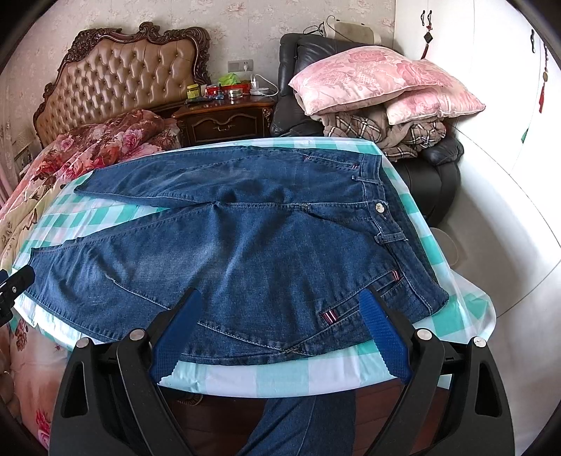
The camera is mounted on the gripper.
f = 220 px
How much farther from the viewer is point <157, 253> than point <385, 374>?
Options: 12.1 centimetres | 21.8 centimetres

12.1 centimetres

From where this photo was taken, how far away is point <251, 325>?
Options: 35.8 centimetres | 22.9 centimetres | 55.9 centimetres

22.9 centimetres

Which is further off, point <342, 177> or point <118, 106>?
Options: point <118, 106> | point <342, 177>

point <118, 106>

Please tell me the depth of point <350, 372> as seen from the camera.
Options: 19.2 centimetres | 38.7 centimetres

19.2 centimetres

